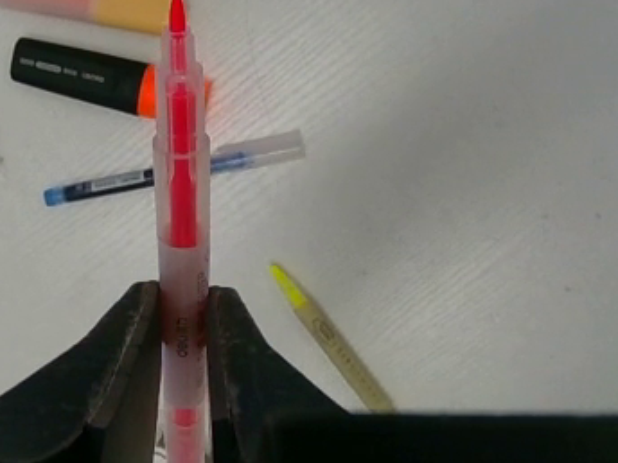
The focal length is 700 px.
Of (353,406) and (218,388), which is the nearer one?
(218,388)

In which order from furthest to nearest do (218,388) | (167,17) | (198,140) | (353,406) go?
(353,406)
(167,17)
(198,140)
(218,388)

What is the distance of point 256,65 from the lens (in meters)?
0.360

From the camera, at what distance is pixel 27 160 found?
0.368 meters

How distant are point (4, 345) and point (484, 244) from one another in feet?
0.882

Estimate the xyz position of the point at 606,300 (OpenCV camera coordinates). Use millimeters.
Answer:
(148, 35, 377)

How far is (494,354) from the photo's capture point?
382 millimetres

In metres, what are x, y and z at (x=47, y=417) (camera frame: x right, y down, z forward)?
(-0.029, 0.021, 0.075)

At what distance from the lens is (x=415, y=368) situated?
1.258ft

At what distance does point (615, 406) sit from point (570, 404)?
0.022 meters

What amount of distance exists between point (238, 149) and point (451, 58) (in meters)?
0.116

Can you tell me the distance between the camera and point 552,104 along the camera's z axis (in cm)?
36.2

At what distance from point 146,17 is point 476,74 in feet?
0.547

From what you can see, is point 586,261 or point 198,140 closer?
point 198,140

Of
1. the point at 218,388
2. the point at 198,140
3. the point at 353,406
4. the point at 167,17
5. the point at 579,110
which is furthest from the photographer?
the point at 353,406

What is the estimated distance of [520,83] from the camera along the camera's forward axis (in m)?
0.361

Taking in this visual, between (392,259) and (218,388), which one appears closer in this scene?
(218,388)

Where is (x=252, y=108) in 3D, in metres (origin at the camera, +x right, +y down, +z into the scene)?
(-0.030, -0.064, 0.363)

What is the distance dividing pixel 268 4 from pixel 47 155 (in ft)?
0.468

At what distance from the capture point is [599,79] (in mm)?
360

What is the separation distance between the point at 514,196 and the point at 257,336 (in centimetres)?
28.3

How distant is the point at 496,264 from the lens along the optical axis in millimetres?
375

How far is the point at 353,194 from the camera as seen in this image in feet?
1.213
